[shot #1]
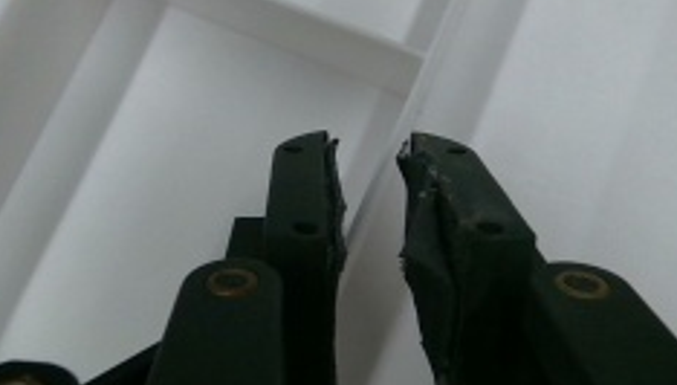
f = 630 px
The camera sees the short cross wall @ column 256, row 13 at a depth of 159 millimetres.
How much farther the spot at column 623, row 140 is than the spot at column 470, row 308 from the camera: 89 millimetres.
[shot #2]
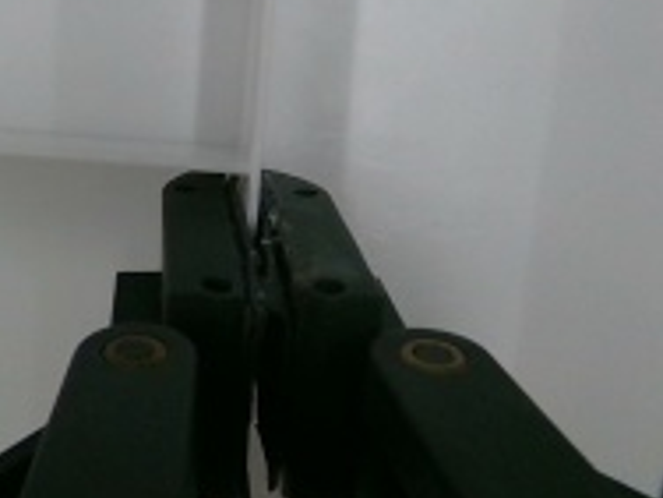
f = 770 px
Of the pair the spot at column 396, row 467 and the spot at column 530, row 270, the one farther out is the spot at column 530, row 270.
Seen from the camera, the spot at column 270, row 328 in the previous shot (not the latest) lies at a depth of 64 millimetres.
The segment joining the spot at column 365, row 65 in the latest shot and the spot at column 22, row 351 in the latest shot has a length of 95 millimetres.
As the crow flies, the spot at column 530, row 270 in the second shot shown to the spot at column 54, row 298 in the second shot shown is 101 millimetres.
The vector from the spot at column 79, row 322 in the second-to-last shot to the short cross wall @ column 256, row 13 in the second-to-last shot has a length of 93 millimetres.
